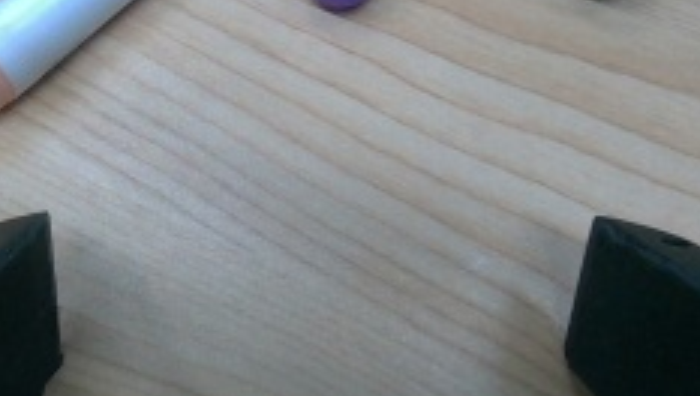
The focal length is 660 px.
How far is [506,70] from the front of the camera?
5.31 inches

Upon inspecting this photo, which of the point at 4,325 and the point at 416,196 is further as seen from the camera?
the point at 416,196

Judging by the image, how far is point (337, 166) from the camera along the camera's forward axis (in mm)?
119

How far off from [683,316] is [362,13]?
0.087m

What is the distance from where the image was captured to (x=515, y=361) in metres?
0.105

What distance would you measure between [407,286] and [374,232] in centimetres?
1.1

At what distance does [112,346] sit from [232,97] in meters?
0.052

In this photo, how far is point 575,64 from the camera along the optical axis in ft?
0.452

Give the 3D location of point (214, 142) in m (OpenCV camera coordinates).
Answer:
(-0.025, -0.010, 0.118)

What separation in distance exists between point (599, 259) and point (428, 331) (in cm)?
2.9

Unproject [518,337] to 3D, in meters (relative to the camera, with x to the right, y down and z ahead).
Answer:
(0.026, 0.022, 0.107)

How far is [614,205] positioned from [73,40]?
0.336 feet

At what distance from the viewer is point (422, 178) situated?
120 millimetres

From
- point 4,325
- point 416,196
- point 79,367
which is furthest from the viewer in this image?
point 416,196

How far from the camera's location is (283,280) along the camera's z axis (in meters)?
0.107

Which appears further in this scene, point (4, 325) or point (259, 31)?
point (259, 31)

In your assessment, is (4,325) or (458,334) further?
(458,334)

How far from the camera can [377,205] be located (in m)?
0.116

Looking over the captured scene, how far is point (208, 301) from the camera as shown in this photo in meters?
0.103

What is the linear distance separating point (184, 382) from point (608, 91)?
97 millimetres

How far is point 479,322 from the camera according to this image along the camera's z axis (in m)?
0.108

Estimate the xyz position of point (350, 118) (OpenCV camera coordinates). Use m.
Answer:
(0.000, -0.015, 0.125)

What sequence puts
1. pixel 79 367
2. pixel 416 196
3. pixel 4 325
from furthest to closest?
pixel 416 196, pixel 79 367, pixel 4 325
